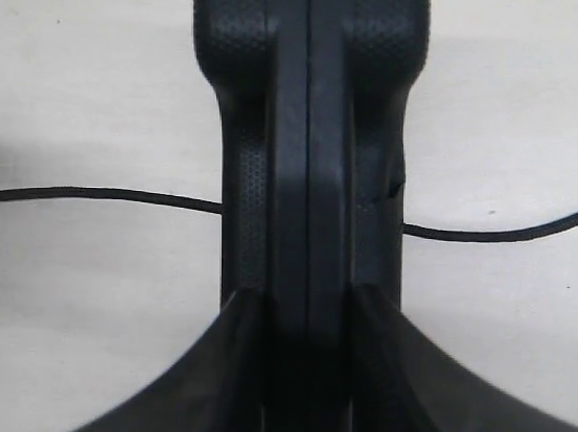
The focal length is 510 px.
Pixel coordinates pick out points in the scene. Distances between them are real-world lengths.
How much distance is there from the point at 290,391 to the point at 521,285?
0.799ft

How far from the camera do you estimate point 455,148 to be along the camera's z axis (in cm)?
32.0

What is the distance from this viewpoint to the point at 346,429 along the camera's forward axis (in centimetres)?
11.4

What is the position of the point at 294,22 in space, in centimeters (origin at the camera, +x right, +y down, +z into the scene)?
(0.1, -4.4, 11.7)

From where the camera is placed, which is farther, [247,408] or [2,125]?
[2,125]

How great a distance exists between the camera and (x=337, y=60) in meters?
0.117

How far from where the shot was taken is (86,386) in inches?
13.47

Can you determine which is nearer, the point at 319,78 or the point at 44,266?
the point at 319,78

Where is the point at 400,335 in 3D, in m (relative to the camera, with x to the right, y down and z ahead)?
(0.020, 0.021, 0.091)

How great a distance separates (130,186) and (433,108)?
202 mm

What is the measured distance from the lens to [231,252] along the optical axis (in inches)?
5.60

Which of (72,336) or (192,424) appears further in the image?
(72,336)

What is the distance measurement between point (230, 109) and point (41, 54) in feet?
0.900

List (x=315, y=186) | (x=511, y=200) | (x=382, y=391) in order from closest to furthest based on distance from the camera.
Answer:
1. (x=382, y=391)
2. (x=315, y=186)
3. (x=511, y=200)

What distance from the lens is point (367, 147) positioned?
145mm

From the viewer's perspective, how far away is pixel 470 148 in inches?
12.54

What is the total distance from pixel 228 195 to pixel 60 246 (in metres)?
0.244

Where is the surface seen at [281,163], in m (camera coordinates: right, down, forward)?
(-0.002, -0.012, 0.115)

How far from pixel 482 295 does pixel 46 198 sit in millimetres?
288

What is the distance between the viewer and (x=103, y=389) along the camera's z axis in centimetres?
34.1

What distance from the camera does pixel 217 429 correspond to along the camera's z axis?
63 millimetres

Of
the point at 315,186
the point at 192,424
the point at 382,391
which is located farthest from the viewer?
the point at 315,186

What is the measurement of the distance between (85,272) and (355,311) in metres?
0.279
